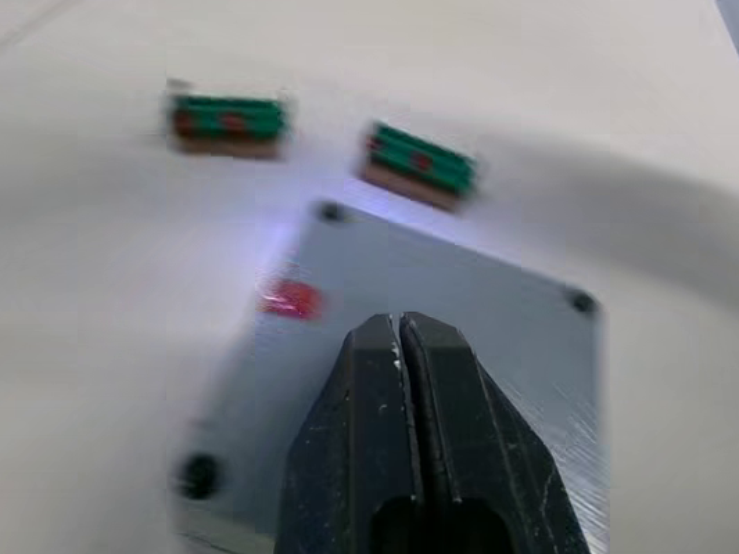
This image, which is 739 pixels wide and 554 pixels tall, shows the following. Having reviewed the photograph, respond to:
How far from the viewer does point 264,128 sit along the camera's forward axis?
0.694 feet

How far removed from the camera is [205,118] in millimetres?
206

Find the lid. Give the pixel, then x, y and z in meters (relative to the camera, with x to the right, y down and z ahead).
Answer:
[467,302], at (0.022, 0.006, 0.122)

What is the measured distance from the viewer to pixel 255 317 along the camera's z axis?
112 mm

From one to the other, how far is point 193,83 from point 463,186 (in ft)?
0.391

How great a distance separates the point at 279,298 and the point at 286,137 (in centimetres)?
12.3

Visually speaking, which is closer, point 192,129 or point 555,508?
point 555,508

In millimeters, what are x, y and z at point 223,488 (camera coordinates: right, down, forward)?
(-24, 35, 88)

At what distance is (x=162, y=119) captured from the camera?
207 millimetres

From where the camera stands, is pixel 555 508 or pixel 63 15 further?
pixel 63 15

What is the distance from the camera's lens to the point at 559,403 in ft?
0.370

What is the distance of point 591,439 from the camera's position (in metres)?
0.108

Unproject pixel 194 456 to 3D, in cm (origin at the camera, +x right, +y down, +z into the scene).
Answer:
(-3.0, 3.1, 9.1)

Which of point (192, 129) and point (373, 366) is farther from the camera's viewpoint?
point (192, 129)

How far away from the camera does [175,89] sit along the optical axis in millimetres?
220

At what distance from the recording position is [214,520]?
0.280 ft

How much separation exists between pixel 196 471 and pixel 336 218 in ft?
0.239

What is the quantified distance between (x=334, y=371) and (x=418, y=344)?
0.51 inches
